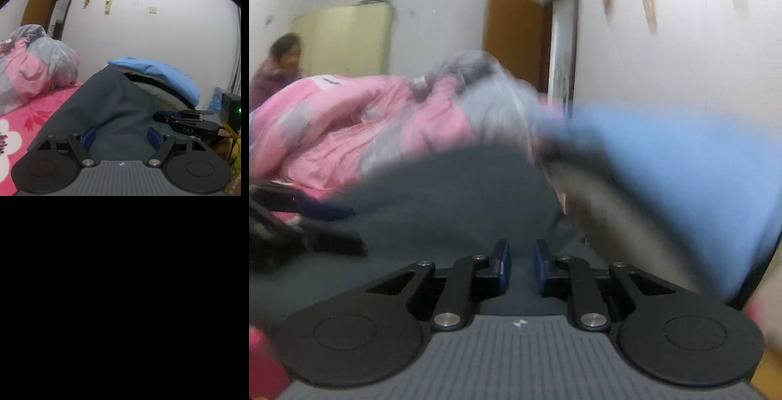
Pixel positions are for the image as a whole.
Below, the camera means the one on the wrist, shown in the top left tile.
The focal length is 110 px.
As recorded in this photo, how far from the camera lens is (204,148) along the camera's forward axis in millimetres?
66

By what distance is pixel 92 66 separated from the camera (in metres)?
1.57

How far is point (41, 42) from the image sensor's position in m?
0.46

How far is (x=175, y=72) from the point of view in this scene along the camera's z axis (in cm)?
28.1

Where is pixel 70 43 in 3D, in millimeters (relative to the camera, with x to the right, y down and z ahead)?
(-880, -1017, 1598)

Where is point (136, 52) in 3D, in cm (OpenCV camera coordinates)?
(19.0, -61.0, 129.0)

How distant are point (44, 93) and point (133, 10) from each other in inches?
56.43

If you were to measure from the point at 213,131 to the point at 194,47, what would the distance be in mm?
1338

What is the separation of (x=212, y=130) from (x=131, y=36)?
4.677 ft

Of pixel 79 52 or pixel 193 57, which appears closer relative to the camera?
pixel 193 57

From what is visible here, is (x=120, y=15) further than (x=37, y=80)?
Yes

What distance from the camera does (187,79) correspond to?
27.5 centimetres

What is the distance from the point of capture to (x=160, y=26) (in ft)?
3.50

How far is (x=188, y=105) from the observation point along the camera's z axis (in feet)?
0.87

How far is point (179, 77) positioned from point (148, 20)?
125.9 cm

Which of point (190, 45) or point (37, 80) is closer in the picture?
point (37, 80)

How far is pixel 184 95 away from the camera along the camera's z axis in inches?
10.04
